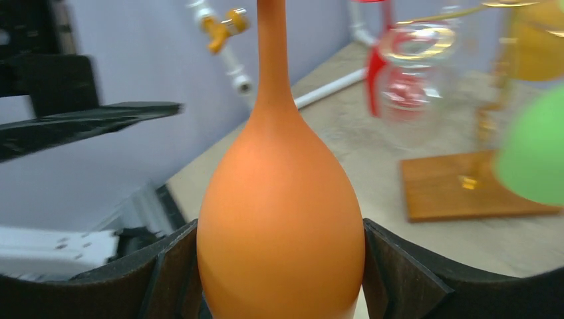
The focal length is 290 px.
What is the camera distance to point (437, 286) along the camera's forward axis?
67mm

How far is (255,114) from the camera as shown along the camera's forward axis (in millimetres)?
94

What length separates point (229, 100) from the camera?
2.491ft

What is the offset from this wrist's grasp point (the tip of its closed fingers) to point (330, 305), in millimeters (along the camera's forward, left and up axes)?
(-51, -17, -22)

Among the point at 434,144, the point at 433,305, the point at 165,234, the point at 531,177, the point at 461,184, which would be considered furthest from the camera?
the point at 165,234

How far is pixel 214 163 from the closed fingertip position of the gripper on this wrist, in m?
0.600

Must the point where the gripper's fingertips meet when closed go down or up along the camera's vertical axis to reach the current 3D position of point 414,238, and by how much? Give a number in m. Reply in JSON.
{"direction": "down", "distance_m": 0.094}

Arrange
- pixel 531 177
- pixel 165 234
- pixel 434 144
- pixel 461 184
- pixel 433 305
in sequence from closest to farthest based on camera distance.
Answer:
pixel 433 305
pixel 531 177
pixel 461 184
pixel 434 144
pixel 165 234

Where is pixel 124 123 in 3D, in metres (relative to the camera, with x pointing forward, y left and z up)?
(0.194, 0.110, 0.027)

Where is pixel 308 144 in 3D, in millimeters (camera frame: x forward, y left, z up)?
(95, -7, 6)

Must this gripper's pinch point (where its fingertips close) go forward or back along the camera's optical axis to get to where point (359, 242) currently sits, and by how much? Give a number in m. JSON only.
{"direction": "back", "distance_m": 0.042}

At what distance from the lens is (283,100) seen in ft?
0.299

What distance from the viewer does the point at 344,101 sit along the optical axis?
0.708 meters

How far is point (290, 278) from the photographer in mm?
90

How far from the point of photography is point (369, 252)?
0.387 ft

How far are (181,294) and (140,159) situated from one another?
2.236 ft

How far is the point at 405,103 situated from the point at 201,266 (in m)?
0.241

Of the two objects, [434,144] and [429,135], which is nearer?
[429,135]

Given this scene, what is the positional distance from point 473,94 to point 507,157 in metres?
0.389

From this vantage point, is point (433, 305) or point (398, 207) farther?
point (398, 207)

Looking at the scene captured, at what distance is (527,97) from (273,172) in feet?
2.210

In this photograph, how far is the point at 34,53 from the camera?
194 millimetres

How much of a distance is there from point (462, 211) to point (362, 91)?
0.378 meters

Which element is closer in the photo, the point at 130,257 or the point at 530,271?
the point at 130,257

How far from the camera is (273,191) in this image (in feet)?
0.292

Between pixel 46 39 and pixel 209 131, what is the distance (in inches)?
22.59

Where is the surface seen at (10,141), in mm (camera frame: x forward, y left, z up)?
(167, 162, 13)
